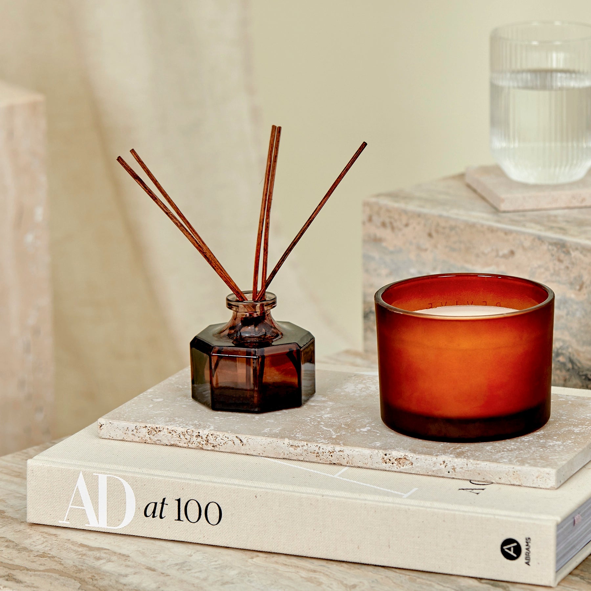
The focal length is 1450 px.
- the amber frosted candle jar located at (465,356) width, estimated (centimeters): 10.9
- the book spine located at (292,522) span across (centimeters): 3.7
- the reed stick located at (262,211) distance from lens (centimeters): 100.2
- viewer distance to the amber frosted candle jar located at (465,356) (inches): 35.7
